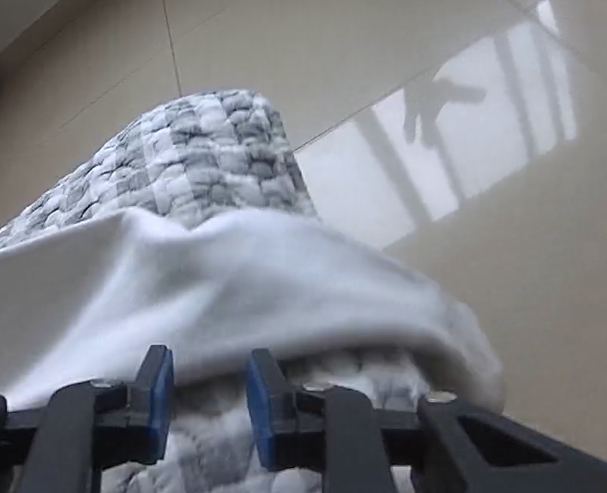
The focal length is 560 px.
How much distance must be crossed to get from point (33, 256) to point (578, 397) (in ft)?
1.611

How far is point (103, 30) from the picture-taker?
4.818 feet

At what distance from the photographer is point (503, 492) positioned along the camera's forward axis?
63mm

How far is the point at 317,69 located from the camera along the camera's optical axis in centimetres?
92.1

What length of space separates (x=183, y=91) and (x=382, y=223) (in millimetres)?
570

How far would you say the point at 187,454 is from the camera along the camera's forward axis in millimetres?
160

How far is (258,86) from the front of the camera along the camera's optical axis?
970 millimetres

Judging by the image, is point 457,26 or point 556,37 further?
point 457,26

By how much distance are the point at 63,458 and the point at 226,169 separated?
8.36 inches

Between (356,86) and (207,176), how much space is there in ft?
2.121

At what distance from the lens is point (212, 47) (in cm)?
111.9

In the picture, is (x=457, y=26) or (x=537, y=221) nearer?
(x=537, y=221)

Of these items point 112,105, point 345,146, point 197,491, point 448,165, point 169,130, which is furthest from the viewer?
point 112,105

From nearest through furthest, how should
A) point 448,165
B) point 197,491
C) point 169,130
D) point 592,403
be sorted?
point 197,491 → point 169,130 → point 592,403 → point 448,165

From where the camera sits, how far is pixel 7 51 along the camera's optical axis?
176.0cm

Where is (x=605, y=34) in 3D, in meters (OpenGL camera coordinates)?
(0.450, 0.293, -0.688)

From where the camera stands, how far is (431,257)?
0.644m

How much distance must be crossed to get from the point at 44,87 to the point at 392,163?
1.165m

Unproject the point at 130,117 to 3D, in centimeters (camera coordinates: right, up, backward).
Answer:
(-35.7, 27.2, -111.6)

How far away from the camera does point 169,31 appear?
4.142ft

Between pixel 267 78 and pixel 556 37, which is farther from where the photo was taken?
pixel 267 78

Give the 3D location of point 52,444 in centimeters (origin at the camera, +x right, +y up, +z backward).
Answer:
(-3.4, -2.9, -7.0)

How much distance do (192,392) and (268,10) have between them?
107.7 cm
